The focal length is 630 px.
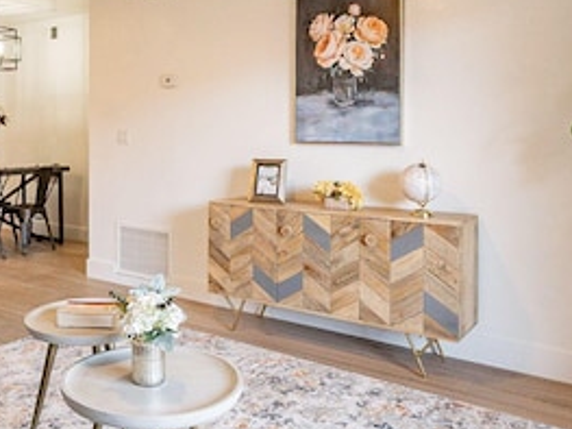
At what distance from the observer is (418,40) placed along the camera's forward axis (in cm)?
371

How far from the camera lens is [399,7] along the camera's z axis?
3.69 metres

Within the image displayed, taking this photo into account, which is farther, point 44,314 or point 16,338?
point 16,338

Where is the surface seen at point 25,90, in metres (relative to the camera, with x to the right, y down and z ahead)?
(-3.13, -1.47, 7.01)

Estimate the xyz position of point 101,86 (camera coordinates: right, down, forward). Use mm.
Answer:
(-1497, -1034, 4834)

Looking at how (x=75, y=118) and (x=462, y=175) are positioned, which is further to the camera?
(x=75, y=118)

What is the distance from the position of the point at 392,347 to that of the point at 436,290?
0.66 m

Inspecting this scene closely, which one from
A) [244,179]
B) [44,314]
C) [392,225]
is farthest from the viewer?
[244,179]

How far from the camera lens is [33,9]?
6006mm

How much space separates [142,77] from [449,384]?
2863 millimetres

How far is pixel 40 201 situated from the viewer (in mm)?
6094

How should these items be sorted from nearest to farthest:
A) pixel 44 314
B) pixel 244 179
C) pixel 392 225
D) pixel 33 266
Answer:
1. pixel 44 314
2. pixel 392 225
3. pixel 244 179
4. pixel 33 266

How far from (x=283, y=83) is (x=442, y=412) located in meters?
2.08

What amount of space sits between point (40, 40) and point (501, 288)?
551 centimetres

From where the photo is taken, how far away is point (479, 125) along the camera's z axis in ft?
12.0

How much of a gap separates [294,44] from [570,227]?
1.82m

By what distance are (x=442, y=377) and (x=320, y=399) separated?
2.49ft

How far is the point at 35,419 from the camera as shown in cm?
222

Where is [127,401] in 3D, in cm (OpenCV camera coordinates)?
(-45, 51, 176)

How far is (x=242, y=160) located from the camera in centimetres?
432

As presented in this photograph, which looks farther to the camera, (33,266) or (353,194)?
(33,266)

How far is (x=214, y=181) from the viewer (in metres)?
4.45

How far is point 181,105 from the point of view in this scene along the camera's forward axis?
4.49 metres
